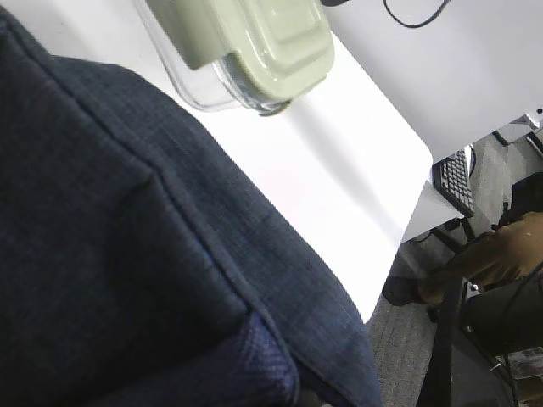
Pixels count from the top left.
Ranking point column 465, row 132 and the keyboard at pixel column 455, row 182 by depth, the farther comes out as the keyboard at pixel column 455, row 182.
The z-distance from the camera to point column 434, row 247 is 195 cm.
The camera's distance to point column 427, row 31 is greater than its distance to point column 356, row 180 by 14 cm.
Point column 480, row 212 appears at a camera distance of 240 cm.
